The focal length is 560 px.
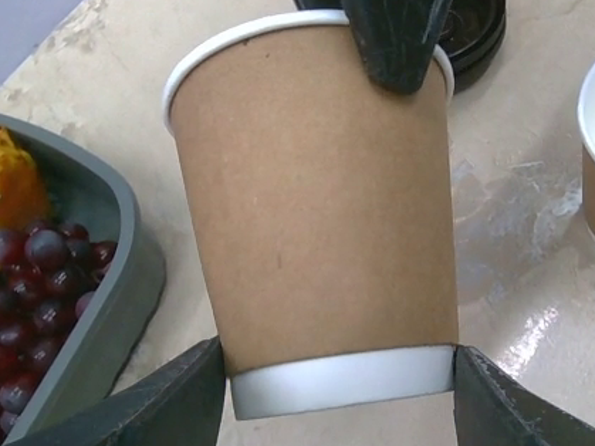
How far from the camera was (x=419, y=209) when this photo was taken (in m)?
0.134

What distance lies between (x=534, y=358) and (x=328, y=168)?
192mm

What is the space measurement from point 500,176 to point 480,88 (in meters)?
0.067

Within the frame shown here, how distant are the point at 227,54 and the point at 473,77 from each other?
0.244 m

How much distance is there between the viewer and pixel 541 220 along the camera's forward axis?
29.3 centimetres

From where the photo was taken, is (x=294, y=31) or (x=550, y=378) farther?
(x=550, y=378)

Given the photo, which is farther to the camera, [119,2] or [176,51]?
[119,2]

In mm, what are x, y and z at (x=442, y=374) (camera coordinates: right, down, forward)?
(35, 36, 128)

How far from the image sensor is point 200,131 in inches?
5.62

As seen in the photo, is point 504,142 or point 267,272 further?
point 504,142

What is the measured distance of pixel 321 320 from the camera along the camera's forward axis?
0.122m

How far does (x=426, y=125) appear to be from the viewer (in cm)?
14.1

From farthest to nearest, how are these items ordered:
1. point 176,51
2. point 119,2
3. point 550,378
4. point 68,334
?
point 119,2 > point 176,51 > point 68,334 > point 550,378

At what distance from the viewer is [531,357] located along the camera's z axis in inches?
10.33

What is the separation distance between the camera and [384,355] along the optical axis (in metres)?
0.121

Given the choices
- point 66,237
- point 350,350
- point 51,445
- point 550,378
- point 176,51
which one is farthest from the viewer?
point 176,51

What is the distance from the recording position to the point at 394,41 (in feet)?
0.416

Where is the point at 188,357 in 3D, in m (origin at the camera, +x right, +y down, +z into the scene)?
(-0.026, 0.032, 0.133)

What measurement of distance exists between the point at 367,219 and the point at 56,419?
0.237m

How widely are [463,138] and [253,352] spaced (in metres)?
0.248

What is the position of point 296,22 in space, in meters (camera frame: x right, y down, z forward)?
(0.000, -0.046, 0.131)

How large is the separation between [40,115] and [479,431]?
1.515 ft

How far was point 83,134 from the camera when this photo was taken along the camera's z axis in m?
0.453
